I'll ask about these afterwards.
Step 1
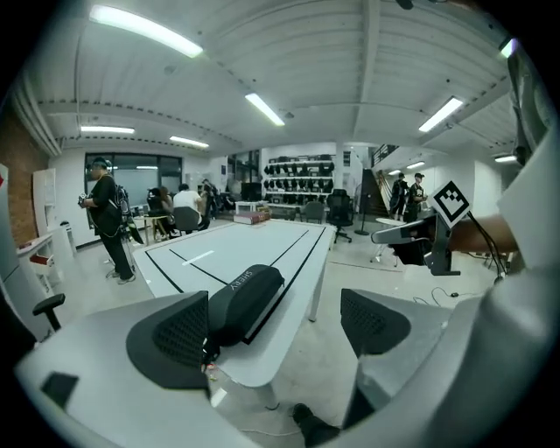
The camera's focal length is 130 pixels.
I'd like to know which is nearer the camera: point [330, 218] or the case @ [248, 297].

the case @ [248, 297]

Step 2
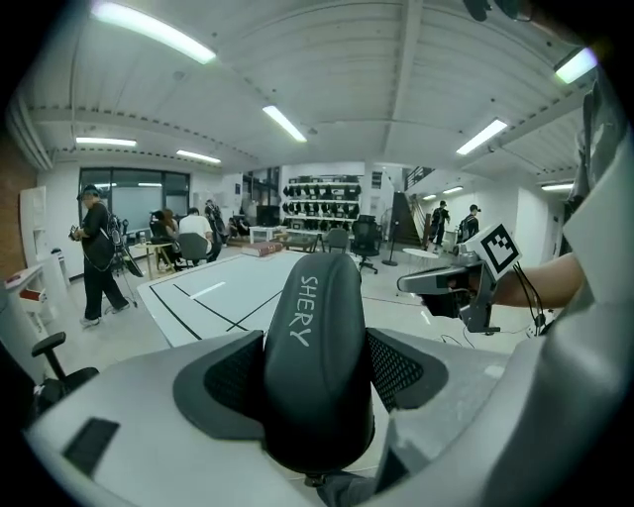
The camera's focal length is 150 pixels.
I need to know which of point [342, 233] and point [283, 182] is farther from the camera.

point [283, 182]

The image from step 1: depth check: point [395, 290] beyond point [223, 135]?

no

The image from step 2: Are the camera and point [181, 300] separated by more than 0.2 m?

yes

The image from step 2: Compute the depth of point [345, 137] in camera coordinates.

about 2.65 m

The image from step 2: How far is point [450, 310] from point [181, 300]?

about 0.62 m

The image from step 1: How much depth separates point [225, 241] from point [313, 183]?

about 2.71 m

